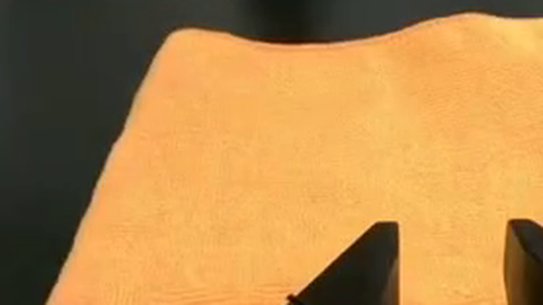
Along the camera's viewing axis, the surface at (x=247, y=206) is 0.21 m out.
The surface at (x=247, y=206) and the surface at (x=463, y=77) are 0.11 m apart.
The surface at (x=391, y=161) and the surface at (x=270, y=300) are 0.07 m apart.
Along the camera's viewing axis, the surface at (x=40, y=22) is 0.34 m out.
